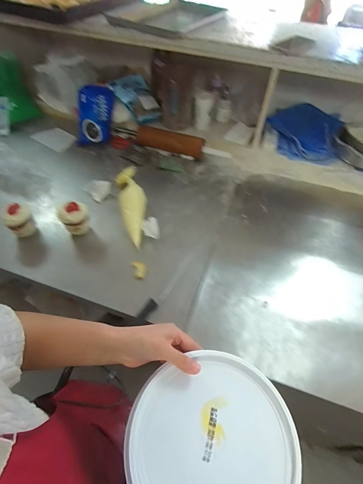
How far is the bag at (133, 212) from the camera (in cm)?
93.3
